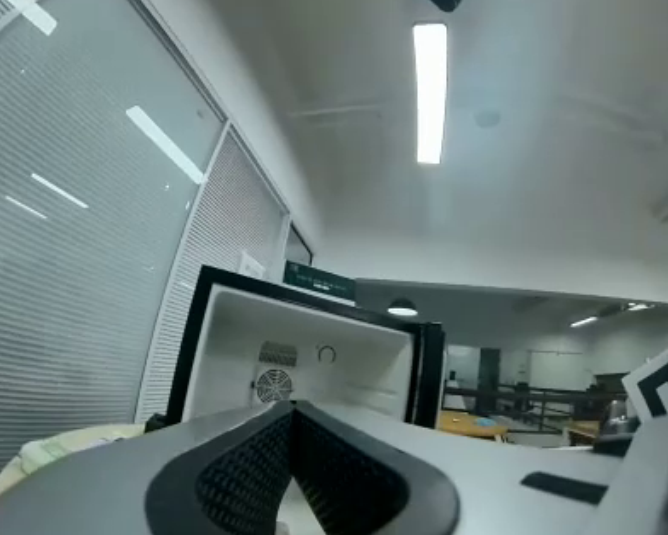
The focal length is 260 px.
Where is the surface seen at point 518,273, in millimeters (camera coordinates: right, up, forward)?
(2099, -53, 2707)

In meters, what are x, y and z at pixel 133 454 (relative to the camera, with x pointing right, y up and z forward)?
(-0.057, -0.056, 0.051)

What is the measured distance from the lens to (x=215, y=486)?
2.15 inches

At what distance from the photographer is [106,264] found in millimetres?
737

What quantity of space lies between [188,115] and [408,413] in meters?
1.537

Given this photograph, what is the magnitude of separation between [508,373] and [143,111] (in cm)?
553.2

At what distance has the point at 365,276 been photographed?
3.026 metres

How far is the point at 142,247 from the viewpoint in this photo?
2.938 feet

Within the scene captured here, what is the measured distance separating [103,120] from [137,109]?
0.184 m

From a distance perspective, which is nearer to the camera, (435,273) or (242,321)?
(242,321)

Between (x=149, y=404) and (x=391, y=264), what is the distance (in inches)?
105.90

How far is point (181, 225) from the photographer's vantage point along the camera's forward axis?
1.110 metres

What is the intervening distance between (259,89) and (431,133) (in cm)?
137.3

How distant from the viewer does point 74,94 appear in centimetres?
52.9

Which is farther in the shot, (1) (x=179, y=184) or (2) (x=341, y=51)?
(2) (x=341, y=51)

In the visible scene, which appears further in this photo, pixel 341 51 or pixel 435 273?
pixel 435 273

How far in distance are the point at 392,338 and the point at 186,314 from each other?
3.520 feet

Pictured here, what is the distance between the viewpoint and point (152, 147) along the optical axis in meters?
0.911

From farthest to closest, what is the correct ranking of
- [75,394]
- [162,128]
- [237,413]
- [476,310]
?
1. [476,310]
2. [162,128]
3. [75,394]
4. [237,413]

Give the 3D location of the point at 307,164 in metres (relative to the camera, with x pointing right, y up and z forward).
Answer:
(-0.266, 1.130, 2.715)

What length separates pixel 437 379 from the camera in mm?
446

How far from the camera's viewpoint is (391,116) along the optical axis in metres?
2.269

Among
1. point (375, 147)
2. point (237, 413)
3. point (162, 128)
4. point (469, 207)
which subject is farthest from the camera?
point (469, 207)
